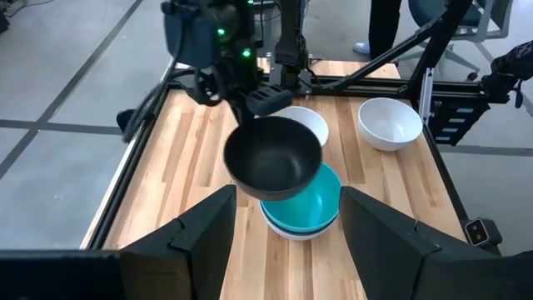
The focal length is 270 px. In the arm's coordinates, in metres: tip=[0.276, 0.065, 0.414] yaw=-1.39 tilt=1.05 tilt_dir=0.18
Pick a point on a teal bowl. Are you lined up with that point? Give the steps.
Teal bowl: at (302, 213)
Going straight down, the gripper lands: below the image
Offset right in the image ≈ 0.053 m
Offset up in the image ≈ 0.186 m
Image right, in the arm's axes = (cos(yaw), sin(yaw)) = (cos(-1.39), sin(-1.39)) = (0.180, -0.984)
Image up, in the arm's axes = (-sin(yaw), cos(yaw)) = (0.984, 0.180)
Move = offset right × image right + offset up × image up = 0.053 × (0.180, -0.984) + 0.186 × (0.984, 0.180) = (0.193, -0.019) m
Target = tip + move = (0.276, 0.065) + (0.193, -0.019) = (0.469, 0.046) m
Distance to move = √(0.193² + (-0.019)²) = 0.194 m
Lined up (within 0.02 m)? 0.194 ≥ 0.02, so no
